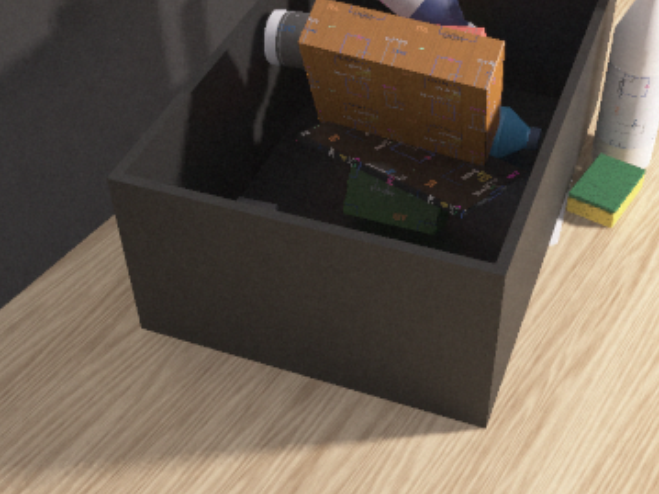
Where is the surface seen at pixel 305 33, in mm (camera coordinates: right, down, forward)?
(-25, -223, 1060)

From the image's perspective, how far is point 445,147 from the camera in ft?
3.81

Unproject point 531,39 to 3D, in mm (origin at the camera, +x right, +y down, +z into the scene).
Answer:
(277, -285, 1394)

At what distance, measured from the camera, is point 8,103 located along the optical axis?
141.3cm

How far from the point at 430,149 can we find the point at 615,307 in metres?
0.28

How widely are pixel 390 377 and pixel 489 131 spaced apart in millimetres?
294

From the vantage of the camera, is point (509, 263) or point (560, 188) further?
point (560, 188)

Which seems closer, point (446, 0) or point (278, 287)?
point (278, 287)

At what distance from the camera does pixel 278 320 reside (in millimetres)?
1044

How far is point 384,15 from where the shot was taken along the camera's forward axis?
3.466ft

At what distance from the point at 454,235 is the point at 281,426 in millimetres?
344

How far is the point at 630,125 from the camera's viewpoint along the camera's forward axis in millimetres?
1269

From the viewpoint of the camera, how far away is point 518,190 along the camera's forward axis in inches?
51.11

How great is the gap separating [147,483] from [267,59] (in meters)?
0.56

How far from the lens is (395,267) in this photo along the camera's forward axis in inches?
36.47

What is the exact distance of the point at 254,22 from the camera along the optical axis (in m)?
1.21
